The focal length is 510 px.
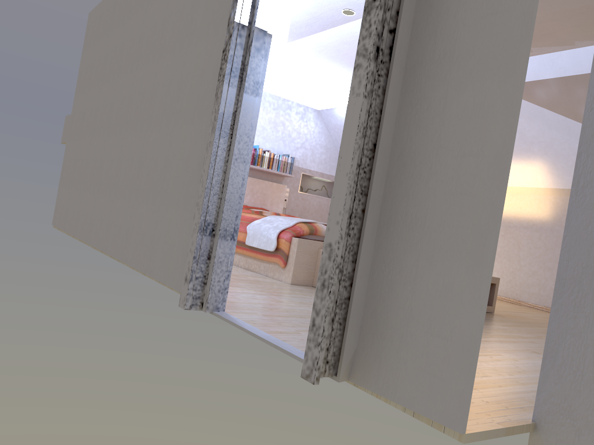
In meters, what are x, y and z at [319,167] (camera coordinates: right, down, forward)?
(0.35, -0.84, 7.78)

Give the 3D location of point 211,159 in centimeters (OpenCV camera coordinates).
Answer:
(-38, -28, 231)

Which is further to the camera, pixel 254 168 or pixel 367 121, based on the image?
pixel 254 168

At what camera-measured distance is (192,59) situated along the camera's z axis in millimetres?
3100

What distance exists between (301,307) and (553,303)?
5.16 ft

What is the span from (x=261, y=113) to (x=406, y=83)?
5640 millimetres

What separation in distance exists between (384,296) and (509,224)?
191 inches

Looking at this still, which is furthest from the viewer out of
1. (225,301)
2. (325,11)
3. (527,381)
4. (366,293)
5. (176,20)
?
(325,11)

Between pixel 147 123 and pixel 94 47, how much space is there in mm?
2261

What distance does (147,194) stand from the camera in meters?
3.39

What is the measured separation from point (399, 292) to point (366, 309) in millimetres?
148

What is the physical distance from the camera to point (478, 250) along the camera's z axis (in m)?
1.34

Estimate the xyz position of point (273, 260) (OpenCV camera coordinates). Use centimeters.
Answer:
(-19, 30, 409)

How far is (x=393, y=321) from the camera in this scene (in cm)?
154

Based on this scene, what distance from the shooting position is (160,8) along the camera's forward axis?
147 inches

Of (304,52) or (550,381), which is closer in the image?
(550,381)

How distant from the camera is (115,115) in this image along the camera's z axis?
168 inches

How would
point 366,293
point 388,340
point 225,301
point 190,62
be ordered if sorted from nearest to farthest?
point 388,340
point 366,293
point 225,301
point 190,62

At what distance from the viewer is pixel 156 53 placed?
3.66 meters

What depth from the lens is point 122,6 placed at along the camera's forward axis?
4589 millimetres

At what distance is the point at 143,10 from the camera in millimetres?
4056

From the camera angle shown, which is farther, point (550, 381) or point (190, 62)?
point (190, 62)

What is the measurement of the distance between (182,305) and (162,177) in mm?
1166
